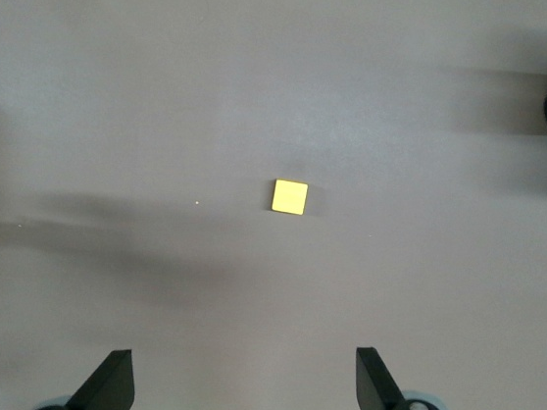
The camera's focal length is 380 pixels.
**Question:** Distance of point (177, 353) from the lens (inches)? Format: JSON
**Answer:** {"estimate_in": 27}

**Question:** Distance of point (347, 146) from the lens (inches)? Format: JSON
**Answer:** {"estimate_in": 25}

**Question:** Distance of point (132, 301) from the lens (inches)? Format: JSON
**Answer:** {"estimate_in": 26}

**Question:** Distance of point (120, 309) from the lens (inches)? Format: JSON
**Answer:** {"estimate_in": 27}

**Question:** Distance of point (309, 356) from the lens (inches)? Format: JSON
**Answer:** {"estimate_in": 27}

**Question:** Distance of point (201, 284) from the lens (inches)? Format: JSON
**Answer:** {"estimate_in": 26}

